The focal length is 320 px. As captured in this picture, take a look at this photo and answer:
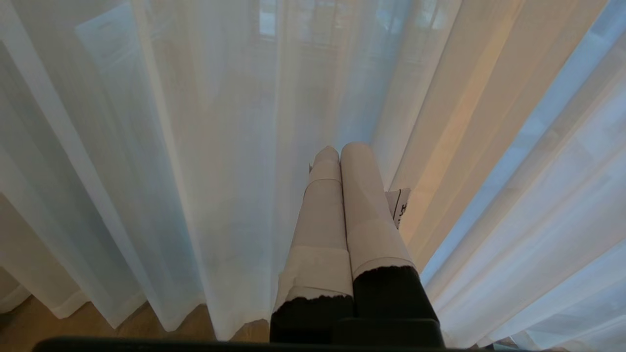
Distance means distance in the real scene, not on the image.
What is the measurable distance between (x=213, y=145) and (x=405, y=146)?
12.21 inches

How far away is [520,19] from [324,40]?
0.782 feet

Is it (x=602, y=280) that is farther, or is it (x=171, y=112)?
(x=602, y=280)

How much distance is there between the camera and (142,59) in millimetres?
434

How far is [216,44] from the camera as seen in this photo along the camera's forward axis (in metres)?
0.420

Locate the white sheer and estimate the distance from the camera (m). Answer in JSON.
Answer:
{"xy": [195, 122], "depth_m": 0.494}

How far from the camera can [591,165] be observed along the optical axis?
0.590 meters

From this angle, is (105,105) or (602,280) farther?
(602,280)

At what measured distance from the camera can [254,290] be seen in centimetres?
83.7

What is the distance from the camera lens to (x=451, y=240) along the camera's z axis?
72.4cm

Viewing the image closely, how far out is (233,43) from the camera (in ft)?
1.373

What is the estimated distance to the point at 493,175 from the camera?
603 millimetres

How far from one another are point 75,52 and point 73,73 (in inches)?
1.24

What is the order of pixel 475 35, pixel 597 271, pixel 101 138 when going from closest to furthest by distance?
pixel 475 35
pixel 101 138
pixel 597 271

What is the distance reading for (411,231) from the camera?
2.007 ft

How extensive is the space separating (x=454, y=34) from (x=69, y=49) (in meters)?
0.502

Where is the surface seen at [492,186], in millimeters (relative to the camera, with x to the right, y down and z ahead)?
(351, 18, 619)

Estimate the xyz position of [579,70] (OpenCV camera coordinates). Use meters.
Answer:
(0.399, -0.161, 0.470)
